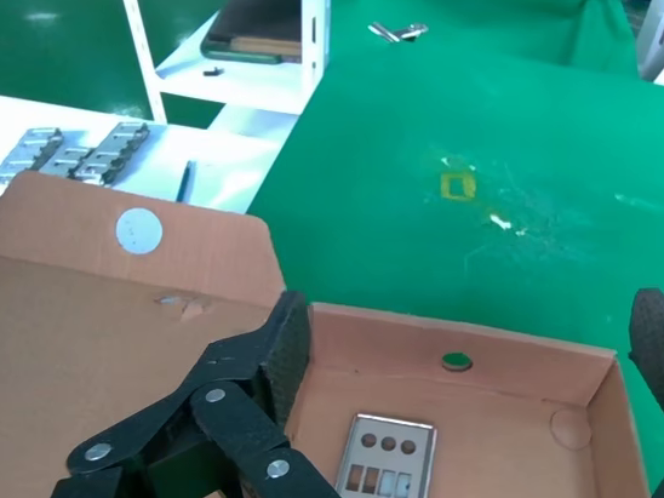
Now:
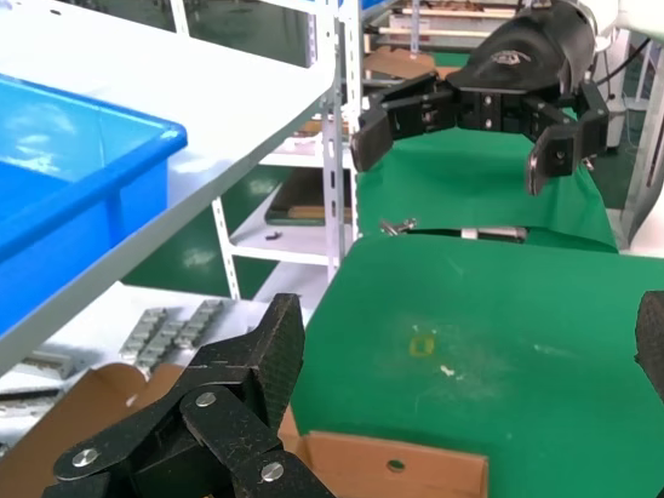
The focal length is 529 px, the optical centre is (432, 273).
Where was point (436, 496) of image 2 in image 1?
[519, 408]
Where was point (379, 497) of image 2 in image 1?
[429, 410]
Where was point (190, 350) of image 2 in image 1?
[101, 187]
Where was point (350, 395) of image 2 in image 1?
[361, 251]
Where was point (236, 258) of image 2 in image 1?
[166, 95]
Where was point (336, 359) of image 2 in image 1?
[332, 197]
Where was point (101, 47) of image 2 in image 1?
out of view
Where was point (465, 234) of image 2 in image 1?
hidden
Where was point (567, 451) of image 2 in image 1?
out of view
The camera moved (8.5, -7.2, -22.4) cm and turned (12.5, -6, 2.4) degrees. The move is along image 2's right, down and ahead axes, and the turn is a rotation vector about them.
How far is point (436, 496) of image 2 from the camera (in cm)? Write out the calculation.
Match in image 1: (519, 408)
Lens distortion: small
With the camera's turn undone = (519, 408) rotated by (-12.5, 6, -2.4) degrees = (596, 540)
Parallax in x = 596 - 436 = 160 px
Pixels from centre = 596 - 432 = 164 px
Depth = (focal length * move right - pixels from centre * move ahead) / parallax = (529 * 8.5 - 164 * (-22.4)) / 160 = (4496.5 - (-3673.6)) / 160 = 8170.1 / 160 = 51.1 cm
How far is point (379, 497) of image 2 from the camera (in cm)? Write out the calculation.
Match in image 1: (429, 410)
Lens distortion: small
With the camera's turn undone = (429, 410) rotated by (-12.5, 6, -2.4) degrees = (496, 543)
Parallax in x = 496 - 379 = 117 px
Pixels from centre = 496 - 432 = 64 px
Depth = (focal length * move right - pixels from centre * move ahead) / parallax = (529 * 8.5 - 64 * (-22.4)) / 117 = (4496.5 - (-1433.6)) / 117 = 5930.1 / 117 = 50.7 cm
